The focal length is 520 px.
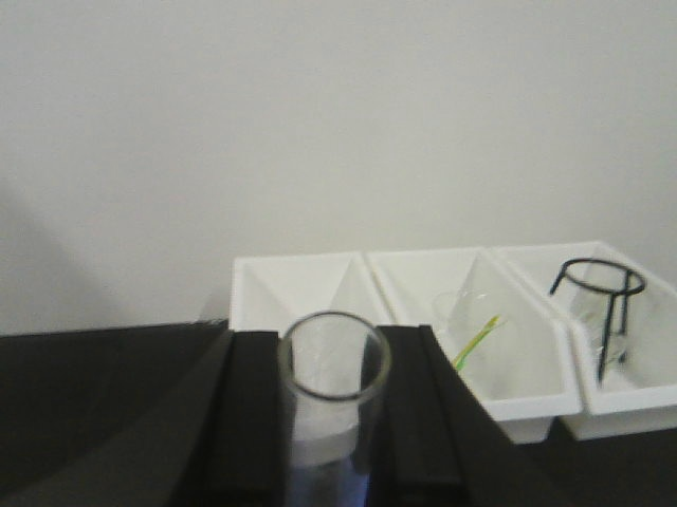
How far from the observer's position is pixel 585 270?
598 millimetres

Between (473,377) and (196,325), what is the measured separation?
35.9 cm

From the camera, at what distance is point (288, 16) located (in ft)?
1.950

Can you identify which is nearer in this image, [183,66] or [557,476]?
[557,476]

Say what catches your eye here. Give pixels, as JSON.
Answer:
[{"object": "clear glass test tube", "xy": [335, 396]}]

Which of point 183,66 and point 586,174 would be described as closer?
point 183,66

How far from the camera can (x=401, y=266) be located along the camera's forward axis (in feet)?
2.140

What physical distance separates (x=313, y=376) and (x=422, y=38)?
1.954 ft

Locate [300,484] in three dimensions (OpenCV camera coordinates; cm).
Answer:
(-0.5, 4.5, 9.4)

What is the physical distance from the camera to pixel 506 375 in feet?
1.772

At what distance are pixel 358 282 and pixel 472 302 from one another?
14.9 centimetres

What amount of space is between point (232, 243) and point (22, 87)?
11.58 inches

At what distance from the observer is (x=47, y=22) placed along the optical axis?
0.563 meters

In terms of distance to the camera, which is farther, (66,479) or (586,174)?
(586,174)

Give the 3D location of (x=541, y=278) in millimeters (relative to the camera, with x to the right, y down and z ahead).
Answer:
(275, 61, 671)

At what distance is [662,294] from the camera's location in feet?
1.862

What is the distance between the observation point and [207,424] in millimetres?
79

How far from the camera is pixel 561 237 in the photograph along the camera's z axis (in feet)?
2.453
